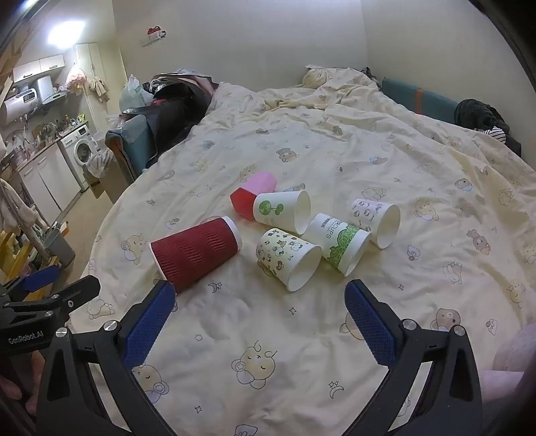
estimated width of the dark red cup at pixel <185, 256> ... 70 millimeters
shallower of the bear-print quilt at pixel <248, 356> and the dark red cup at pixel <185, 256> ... The bear-print quilt
